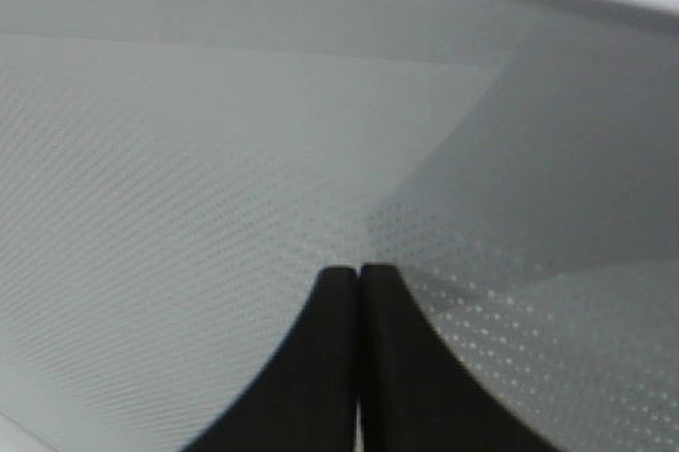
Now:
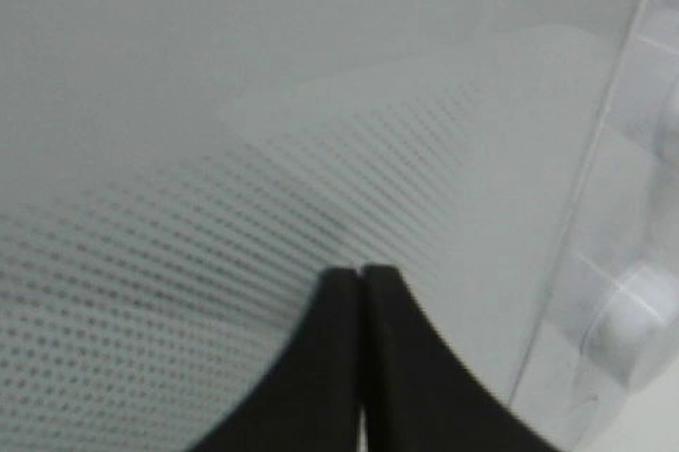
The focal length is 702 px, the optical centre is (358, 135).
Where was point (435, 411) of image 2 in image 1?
on the gripper
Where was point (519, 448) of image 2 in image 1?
on the gripper
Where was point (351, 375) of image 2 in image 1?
on the gripper
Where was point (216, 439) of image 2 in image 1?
on the gripper
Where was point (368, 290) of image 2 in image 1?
on the gripper
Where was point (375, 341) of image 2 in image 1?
on the gripper
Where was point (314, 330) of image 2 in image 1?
on the gripper
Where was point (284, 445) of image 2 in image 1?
on the gripper
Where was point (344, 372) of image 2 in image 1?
on the gripper
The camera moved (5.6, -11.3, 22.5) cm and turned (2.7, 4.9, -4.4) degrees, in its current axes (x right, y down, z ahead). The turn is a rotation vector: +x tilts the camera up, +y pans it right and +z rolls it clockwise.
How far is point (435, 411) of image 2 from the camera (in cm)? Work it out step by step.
Match in image 1: it moves with the camera, so can't triangulate
Estimated depth ≈ 7.5 cm
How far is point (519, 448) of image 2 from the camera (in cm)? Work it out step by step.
Match in image 1: it moves with the camera, so can't triangulate
Estimated depth ≈ 6.8 cm
